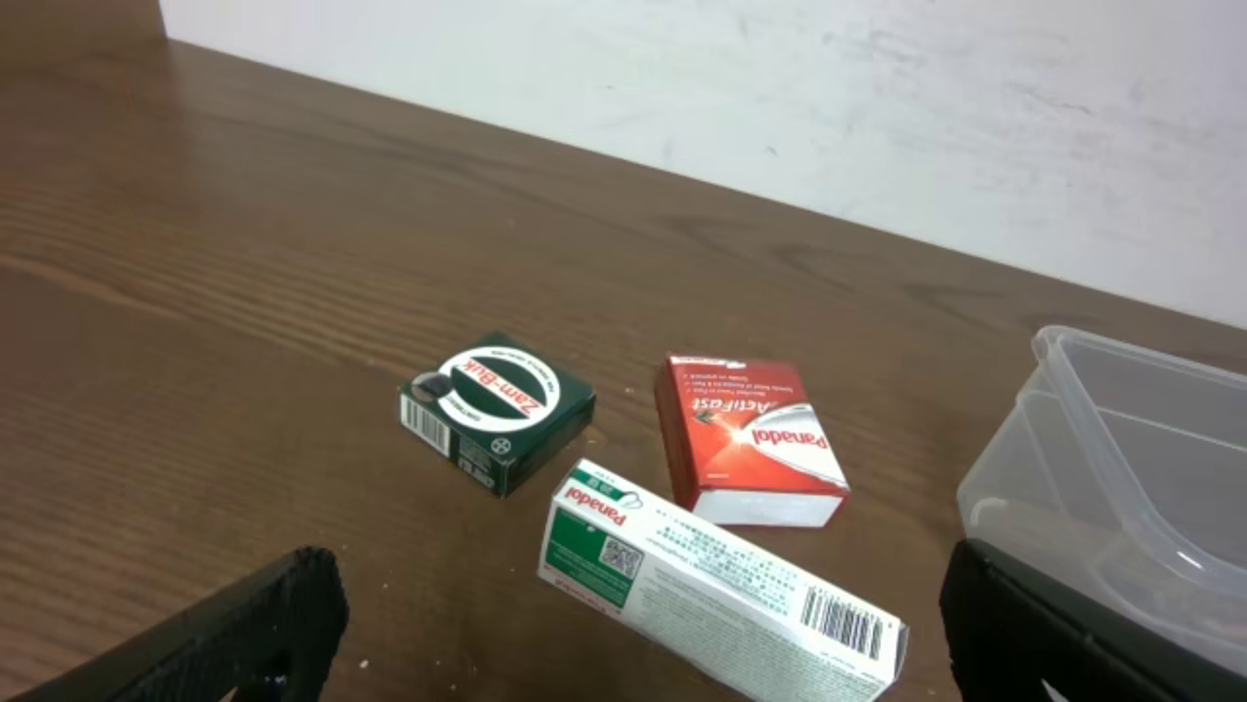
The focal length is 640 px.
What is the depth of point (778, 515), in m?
0.285
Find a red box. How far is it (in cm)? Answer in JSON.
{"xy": [755, 468], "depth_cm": 27.7}
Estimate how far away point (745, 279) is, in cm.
46.4
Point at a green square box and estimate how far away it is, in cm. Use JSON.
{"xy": [495, 408], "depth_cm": 27.9}
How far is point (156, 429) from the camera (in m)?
0.267
